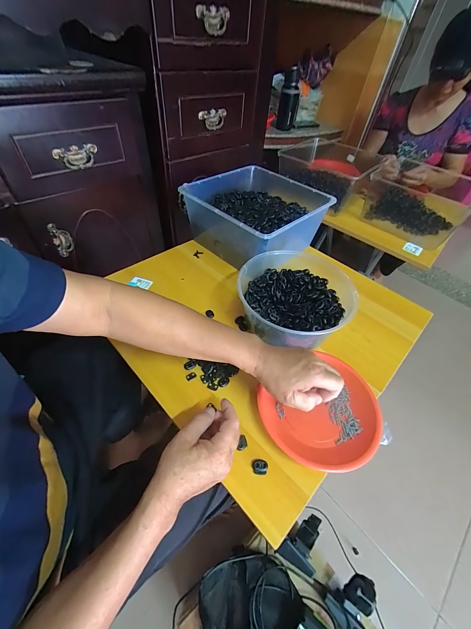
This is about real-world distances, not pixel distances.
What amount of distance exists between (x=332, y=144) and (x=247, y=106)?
1078 mm

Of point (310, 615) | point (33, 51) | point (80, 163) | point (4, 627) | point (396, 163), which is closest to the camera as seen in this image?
point (4, 627)

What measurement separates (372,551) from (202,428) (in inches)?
29.33

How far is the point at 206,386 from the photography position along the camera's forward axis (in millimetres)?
448

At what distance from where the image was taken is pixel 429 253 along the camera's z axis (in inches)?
32.55

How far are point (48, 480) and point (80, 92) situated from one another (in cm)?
66.1

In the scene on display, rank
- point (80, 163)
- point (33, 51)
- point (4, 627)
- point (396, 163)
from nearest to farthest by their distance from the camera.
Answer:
point (4, 627)
point (80, 163)
point (33, 51)
point (396, 163)

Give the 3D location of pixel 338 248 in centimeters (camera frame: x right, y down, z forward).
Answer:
(69.0, -44.0, 171.5)

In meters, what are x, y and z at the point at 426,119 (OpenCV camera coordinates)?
(0.854, -0.868, 1.147)

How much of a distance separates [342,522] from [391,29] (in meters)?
2.203

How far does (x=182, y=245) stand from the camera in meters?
0.733

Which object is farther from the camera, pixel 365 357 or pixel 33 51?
pixel 33 51

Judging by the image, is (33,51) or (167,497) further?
(33,51)

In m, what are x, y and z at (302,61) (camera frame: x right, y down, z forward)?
(0.370, -1.391, 1.413)

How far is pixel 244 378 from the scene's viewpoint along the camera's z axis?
45.7 centimetres

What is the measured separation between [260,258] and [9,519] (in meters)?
0.523

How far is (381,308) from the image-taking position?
24.57 inches

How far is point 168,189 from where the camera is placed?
77.5 centimetres

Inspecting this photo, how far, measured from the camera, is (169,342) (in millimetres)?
363

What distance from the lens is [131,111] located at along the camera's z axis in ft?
1.879

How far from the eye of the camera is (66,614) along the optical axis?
0.797 feet

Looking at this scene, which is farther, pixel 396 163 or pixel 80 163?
pixel 396 163

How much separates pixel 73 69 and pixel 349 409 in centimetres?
79.1
